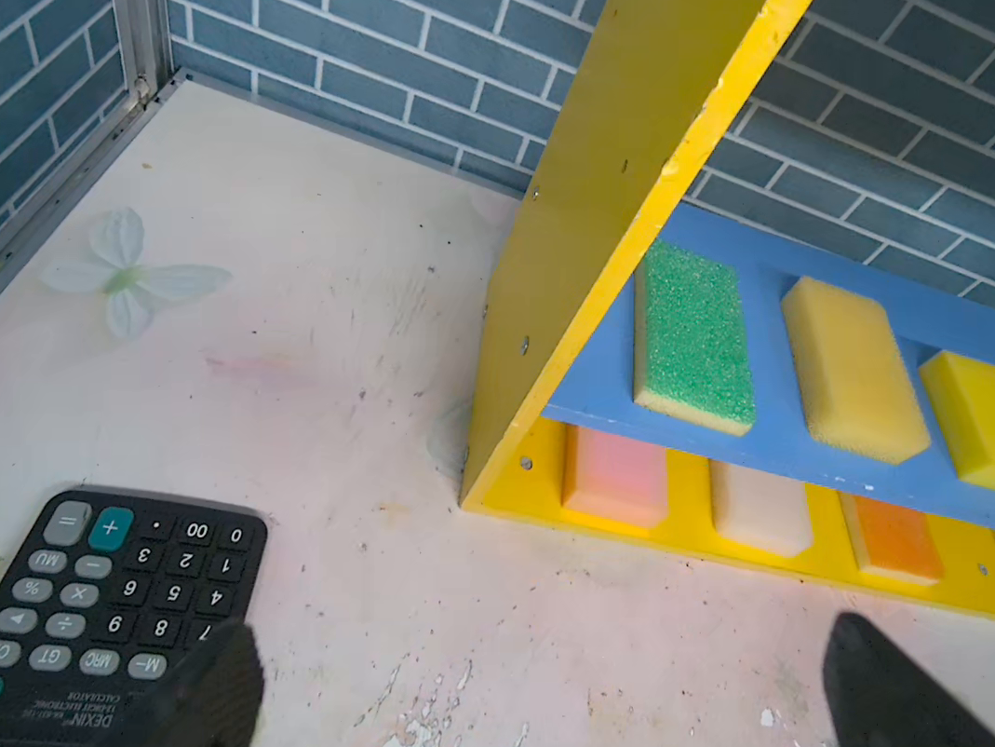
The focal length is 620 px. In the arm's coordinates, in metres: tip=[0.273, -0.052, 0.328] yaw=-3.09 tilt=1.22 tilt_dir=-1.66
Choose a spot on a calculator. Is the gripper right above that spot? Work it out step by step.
Calculator: pixel (127, 577)
Where the gripper would land: below the image
Offset right in the image ≈ -0.112 m
Offset up in the image ≈ 0.094 m
Image right, in the arm's axes = (cos(yaw), sin(yaw)) = (cos(-3.09), sin(-3.09)) = (-0.999, -0.052)
Image up, in the arm's axes = (-sin(yaw), cos(yaw)) = (0.052, -0.999)
Move = offset right × image right + offset up × image up = -0.112 × (-0.999, -0.052) + 0.094 × (0.052, -0.999) = (0.117, -0.088) m
New position = tip + move = (0.273, -0.052) + (0.117, -0.088) = (0.390, -0.140) m
Length of the move = √(0.117² + (-0.088)²) = 0.146 m
Lined up (within 0.02 m)? 0.146 ≥ 0.02, so no
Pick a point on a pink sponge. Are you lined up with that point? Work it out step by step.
Pink sponge: pixel (611, 488)
Where the gripper would land: below the image
Offset right in the image ≈ 0.169 m
Offset up in the image ≈ 0.168 m
Image right, in the arm's axes = (cos(yaw), sin(yaw)) = (cos(-3.09), sin(-3.09)) = (-0.999, -0.052)
Image up, in the arm's axes = (-sin(yaw), cos(yaw)) = (0.052, -0.999)
Move = offset right × image right + offset up × image up = 0.169 × (-0.999, -0.052) + 0.168 × (0.052, -0.999) = (-0.160, -0.177) m
New position = tip + move = (0.273, -0.052) + (-0.160, -0.177) = (0.113, -0.229) m
Length of the move = √((-0.160)² + (-0.177)²) = 0.239 m
Lined up (within 0.02 m)? 0.239 ≥ 0.02, so no
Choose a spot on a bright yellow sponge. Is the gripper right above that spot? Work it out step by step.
Bright yellow sponge: pixel (990, 418)
Where the gripper would land: below the image
Offset right in the image ≈ 0.383 m
Offset up in the image ≈ 0.186 m
Image right, in the arm's axes = (cos(yaw), sin(yaw)) = (cos(-3.09), sin(-3.09)) = (-0.999, -0.052)
Image up, in the arm's axes = (-sin(yaw), cos(yaw)) = (0.052, -0.999)
Move = offset right × image right + offset up × image up = 0.383 × (-0.999, -0.052) + 0.186 × (0.052, -0.999) = (-0.373, -0.206) m
New position = tip + move = (0.273, -0.052) + (-0.373, -0.206) = (-0.100, -0.258) m
Length of the move = √((-0.373)² + (-0.206)²) = 0.426 m
Lined up (within 0.02 m)? 0.426 ≥ 0.02, so no
